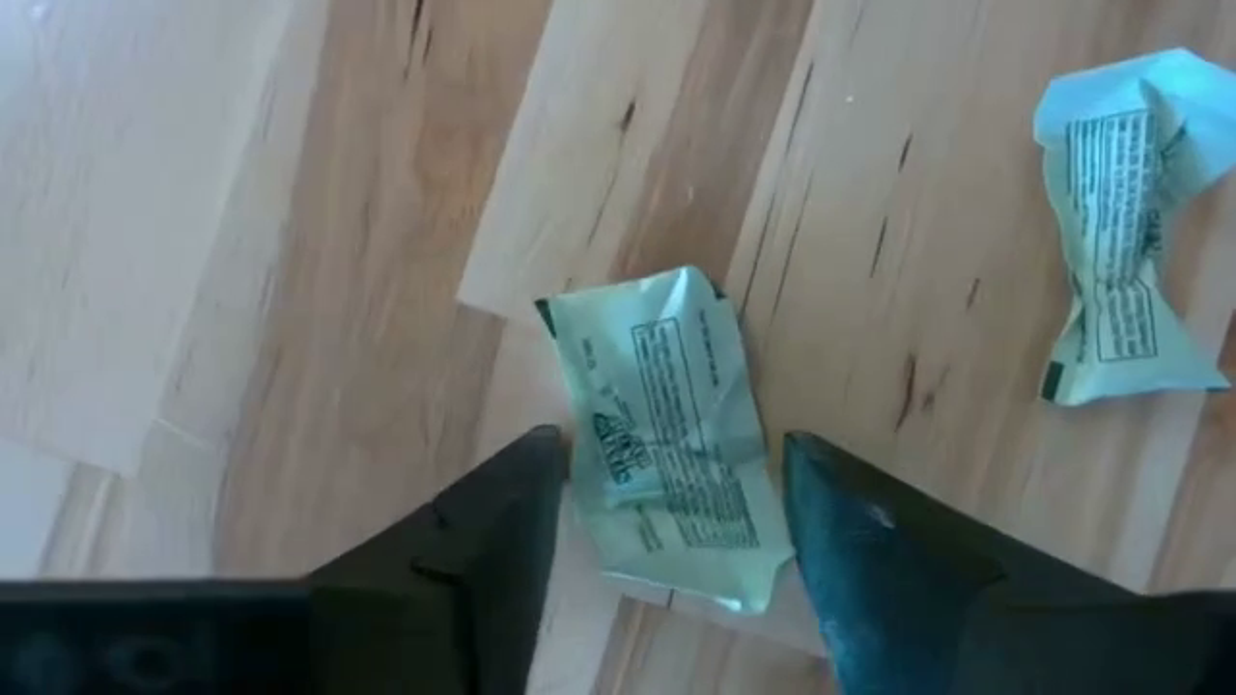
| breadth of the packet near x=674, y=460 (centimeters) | 3.3 |
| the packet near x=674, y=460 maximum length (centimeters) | 5.7 |
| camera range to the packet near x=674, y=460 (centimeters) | 10.8 |
